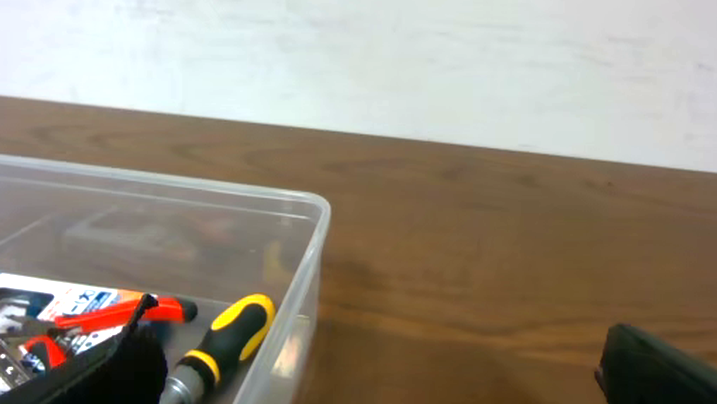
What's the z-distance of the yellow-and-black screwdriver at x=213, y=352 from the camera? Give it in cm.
27.1 centimetres
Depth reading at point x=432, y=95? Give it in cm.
58.1 centimetres
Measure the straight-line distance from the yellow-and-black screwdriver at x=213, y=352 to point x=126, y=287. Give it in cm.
13.1 centimetres
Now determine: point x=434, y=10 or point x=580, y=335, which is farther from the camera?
point x=434, y=10
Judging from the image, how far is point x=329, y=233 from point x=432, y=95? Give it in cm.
25.8 centimetres
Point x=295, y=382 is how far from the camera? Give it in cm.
28.7 centimetres
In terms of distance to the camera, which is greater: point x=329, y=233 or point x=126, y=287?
point x=329, y=233
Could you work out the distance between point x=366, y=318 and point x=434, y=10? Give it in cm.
37.4 centimetres
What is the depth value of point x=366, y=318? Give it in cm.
33.7 centimetres
